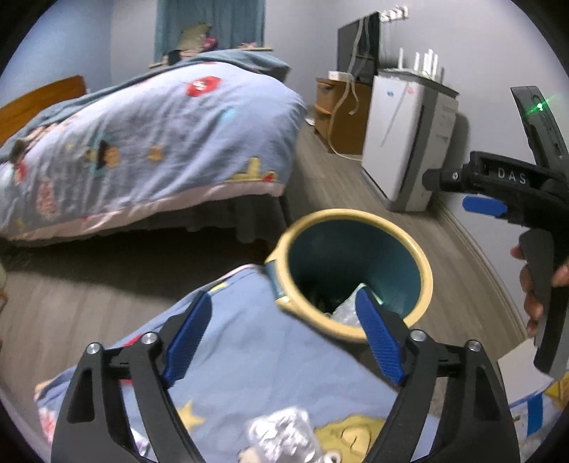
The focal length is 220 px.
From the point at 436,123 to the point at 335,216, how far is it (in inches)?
25.96

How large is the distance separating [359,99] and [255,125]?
1122 millimetres

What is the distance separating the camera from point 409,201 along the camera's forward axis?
86.1 centimetres

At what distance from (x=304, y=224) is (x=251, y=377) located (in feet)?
0.863

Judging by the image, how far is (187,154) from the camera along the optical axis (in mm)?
368

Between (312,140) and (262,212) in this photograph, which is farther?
(312,140)

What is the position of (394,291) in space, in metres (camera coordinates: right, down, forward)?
(0.226, 0.116, 0.402)

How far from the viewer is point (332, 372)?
0.223 meters

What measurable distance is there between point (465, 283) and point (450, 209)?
373 millimetres

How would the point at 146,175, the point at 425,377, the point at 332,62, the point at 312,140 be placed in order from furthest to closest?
the point at 332,62 → the point at 312,140 → the point at 146,175 → the point at 425,377

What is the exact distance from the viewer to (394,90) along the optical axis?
676 millimetres

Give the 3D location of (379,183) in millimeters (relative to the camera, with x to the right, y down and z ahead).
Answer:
(449, -244, 949)

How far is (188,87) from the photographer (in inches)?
14.12

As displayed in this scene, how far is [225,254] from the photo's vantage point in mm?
677

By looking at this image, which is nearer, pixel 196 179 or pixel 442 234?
pixel 196 179

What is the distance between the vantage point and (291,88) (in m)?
2.430

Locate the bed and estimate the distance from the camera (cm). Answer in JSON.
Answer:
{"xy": [143, 143], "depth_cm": 37.8}

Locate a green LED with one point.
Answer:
[540, 105]

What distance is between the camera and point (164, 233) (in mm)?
728
